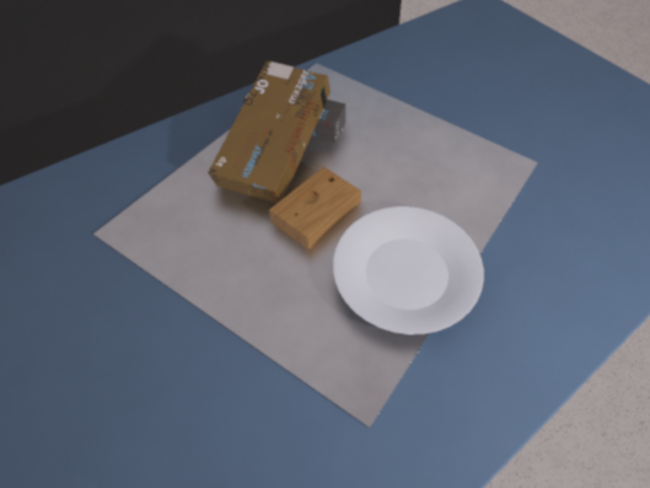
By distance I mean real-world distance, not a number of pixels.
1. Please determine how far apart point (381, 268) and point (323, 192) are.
12 cm
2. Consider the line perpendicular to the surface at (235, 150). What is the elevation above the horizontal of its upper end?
75 deg
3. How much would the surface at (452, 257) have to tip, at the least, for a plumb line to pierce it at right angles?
26 deg
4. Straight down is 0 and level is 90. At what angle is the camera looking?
36 deg
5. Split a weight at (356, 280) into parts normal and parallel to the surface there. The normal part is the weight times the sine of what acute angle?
64 deg
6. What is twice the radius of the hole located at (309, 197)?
2 cm
